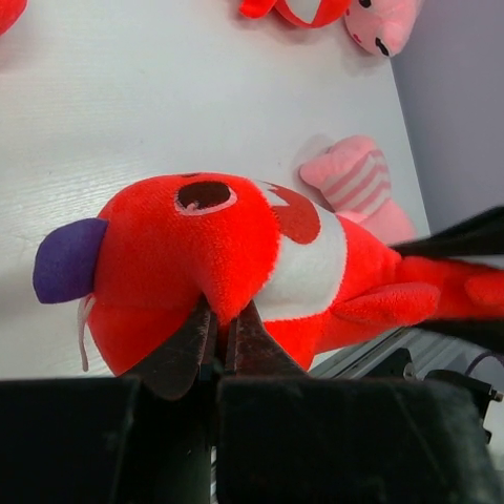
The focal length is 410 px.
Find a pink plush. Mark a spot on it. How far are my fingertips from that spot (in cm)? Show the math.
Where the fingertips would meet: pixel (228, 302), depth ~ 14.9 cm
Pink plush: pixel (380, 25), depth ~ 51.1 cm
Forward = object depth - fingertip depth = 51.1 - 14.9 = 36.2 cm
Right of the fingertips ~ 17.7 cm
Down from the fingertips ~ -30.8 cm
Straight-line distance = sqrt(forward**2 + right**2 + down**2) = sqrt(36.2**2 + 17.7**2 + (-30.8)**2) = 50.7 cm
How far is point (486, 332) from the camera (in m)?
0.18
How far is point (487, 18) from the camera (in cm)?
56.0
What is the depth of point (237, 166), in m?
0.44
